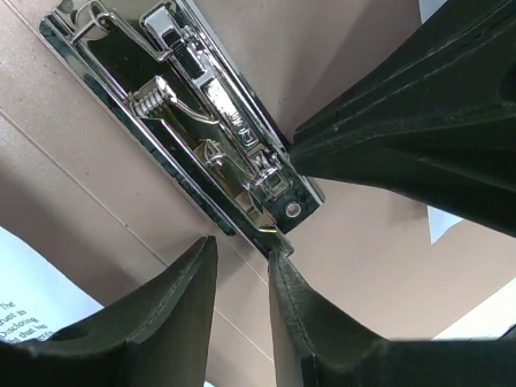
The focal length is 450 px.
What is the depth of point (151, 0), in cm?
11.4
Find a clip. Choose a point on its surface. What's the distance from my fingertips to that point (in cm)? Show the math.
Where the fingertips would meet: pixel (233, 261), depth ≈ 14.9 cm
Clip: pixel (181, 95), depth ≈ 12.6 cm
Ahead = object depth - fingertip depth = 12.6 - 14.9 = -2.3 cm
Right of the fingertips ≈ -1.4 cm
Down from the fingertips ≈ -4.9 cm
Distance = √(ahead² + right² + down²) = √((-2.3)² + (-1.4)² + (-4.9)²) = 5.6 cm
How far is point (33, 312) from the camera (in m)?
0.145
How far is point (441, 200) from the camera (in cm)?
12.5
